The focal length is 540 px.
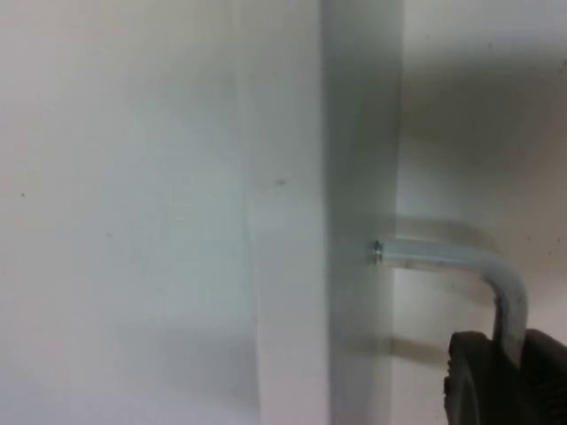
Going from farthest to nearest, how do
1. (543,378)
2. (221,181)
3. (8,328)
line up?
(8,328) > (221,181) > (543,378)

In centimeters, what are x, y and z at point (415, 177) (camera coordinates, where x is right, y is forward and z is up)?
(3.0, 12.8, 1.1)

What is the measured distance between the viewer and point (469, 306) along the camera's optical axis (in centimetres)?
13.4

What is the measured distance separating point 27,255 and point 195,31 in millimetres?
103

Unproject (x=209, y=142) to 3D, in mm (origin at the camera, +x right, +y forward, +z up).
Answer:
(-21, 147, 21)

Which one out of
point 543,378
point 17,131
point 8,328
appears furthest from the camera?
point 8,328

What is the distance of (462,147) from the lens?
122 mm

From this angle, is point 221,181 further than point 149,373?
No

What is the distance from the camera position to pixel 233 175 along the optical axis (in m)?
0.147

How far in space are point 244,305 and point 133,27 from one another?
82 millimetres

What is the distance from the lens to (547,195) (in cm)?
11.9

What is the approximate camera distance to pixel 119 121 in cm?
15.7

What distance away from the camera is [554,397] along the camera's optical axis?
0.337 ft

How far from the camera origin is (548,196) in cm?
11.8

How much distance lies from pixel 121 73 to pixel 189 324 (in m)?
0.077

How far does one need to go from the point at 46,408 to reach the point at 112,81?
5.33 inches

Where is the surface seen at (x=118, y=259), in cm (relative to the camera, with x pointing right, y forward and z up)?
(-5.4, 17.3, -1.2)

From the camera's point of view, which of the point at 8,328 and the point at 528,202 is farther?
the point at 8,328

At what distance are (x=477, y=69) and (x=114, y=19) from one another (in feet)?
0.303

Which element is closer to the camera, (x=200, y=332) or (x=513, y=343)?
(x=513, y=343)

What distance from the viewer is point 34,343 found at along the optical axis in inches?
8.04

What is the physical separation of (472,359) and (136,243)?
10.6cm

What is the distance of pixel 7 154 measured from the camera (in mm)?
176
